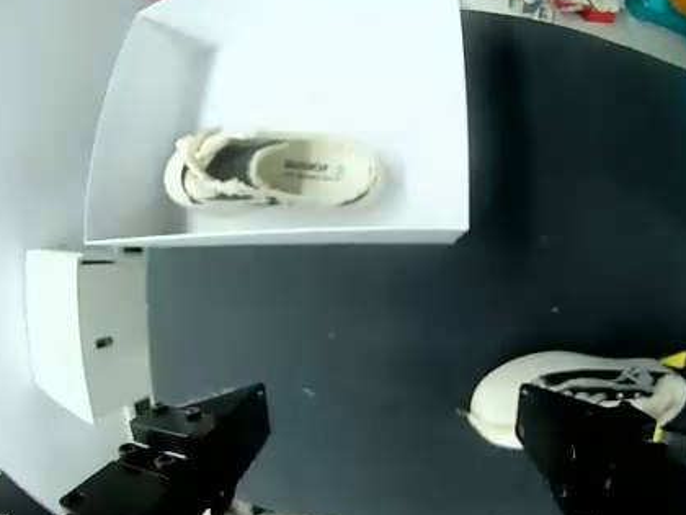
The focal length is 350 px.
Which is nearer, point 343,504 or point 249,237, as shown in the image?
point 249,237

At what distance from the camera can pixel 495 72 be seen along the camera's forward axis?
33.0 cm

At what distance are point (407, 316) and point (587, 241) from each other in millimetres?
215

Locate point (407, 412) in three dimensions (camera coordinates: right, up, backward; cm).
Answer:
(6.7, -17.1, -34.9)

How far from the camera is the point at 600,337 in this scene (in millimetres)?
296

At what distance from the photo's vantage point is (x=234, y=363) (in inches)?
15.86

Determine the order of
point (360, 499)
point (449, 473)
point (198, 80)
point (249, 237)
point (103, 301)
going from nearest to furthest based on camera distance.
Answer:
1. point (249, 237)
2. point (449, 473)
3. point (360, 499)
4. point (198, 80)
5. point (103, 301)

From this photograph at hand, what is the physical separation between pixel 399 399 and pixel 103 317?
0.858 meters

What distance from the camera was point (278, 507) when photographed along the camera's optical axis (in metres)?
0.391

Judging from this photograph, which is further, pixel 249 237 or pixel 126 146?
pixel 126 146

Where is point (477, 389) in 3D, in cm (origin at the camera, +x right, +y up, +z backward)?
(13.6, -13.7, -31.7)

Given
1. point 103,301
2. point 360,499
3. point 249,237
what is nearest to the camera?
point 249,237

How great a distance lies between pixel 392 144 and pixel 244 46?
0.272 meters

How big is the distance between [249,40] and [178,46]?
0.110 meters

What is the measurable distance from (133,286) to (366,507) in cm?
88.7

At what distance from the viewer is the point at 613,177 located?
11.62 inches

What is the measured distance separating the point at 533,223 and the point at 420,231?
0.178 metres

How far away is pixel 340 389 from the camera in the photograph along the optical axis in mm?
368

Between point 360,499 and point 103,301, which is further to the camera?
point 103,301

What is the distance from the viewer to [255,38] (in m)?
0.407

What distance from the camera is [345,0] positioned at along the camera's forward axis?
33.2 cm

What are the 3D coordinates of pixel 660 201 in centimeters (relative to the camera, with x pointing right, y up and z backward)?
(37.1, 7.4, -27.7)

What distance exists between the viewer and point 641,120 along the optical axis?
282 mm
